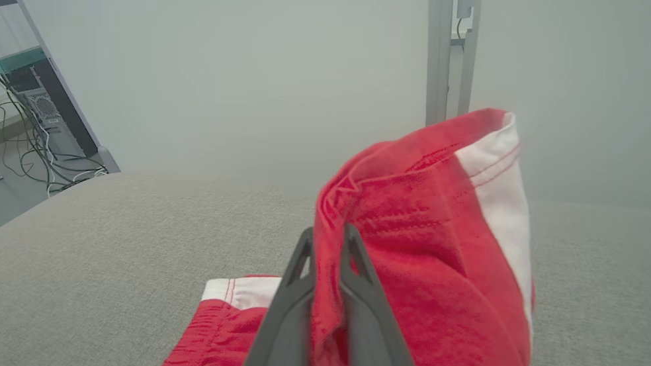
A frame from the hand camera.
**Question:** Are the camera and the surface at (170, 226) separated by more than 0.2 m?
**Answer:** Yes

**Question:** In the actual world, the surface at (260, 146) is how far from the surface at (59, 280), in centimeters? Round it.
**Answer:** Approximately 53 cm.

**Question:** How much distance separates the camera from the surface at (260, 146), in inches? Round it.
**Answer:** Around 31 in.

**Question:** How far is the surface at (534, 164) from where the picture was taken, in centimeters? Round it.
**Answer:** That's 58 cm.

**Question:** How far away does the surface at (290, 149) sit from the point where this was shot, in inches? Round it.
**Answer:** Maybe 30 in.

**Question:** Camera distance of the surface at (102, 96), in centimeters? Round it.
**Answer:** 87 cm from the camera.

